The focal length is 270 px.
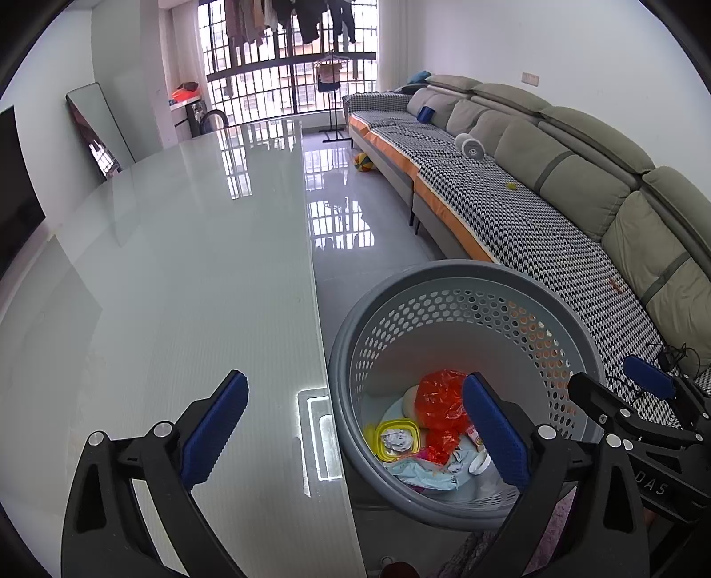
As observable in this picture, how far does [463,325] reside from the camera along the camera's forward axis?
0.327 m

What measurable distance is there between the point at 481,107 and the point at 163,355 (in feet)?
6.727

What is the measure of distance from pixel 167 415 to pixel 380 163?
190.1cm

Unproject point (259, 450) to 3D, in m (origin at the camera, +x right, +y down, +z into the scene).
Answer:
(-0.059, 0.093, 0.141)

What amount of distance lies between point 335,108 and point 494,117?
2420 millimetres

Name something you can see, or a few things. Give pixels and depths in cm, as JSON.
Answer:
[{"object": "grey sofa", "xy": [556, 178], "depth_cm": 89.2}, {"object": "long glossy white table", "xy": [169, 267], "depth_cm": 25.3}, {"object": "red plastic bag", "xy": [438, 398], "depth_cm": 35.1}, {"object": "grey perforated trash basket", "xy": [462, 276], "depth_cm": 28.4}]

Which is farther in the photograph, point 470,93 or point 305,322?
point 470,93

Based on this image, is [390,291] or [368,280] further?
[368,280]

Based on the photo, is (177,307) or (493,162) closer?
(177,307)

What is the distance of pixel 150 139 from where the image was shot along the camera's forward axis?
1.423m

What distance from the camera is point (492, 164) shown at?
3.942ft

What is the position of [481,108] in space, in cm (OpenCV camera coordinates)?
(84.7, -127.7, 136.7)

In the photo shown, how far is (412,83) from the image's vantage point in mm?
2241

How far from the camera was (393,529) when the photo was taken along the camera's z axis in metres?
0.456

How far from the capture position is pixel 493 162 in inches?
47.99

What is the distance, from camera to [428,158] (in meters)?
1.141

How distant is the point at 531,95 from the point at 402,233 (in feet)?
4.181

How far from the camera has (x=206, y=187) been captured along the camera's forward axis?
0.389 metres
